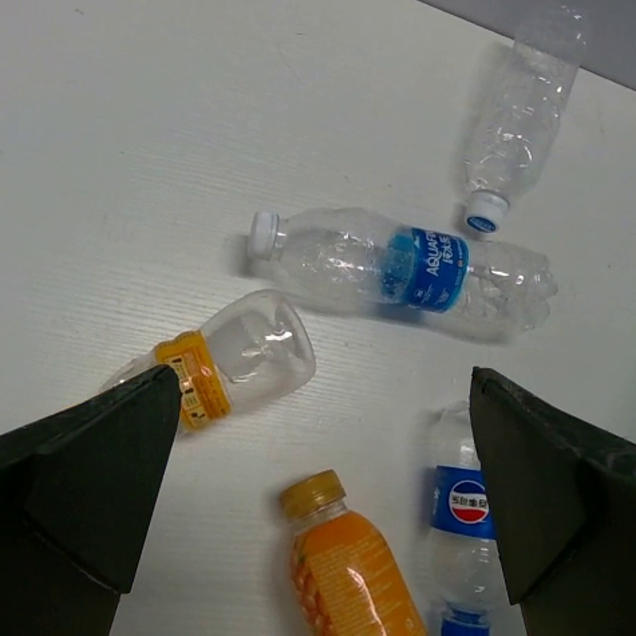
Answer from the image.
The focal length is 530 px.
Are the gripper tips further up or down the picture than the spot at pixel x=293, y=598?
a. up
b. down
a. up
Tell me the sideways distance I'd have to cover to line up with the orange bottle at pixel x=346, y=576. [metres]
Right 0.008 meters.
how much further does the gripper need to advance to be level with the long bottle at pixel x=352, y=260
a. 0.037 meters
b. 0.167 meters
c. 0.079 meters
b. 0.167 meters
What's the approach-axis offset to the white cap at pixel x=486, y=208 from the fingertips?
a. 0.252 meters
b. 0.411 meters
a. 0.252 meters
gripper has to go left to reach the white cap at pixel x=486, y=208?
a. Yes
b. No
b. No
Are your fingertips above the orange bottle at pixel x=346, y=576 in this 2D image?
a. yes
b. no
a. yes
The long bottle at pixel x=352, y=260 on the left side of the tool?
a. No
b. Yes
a. No
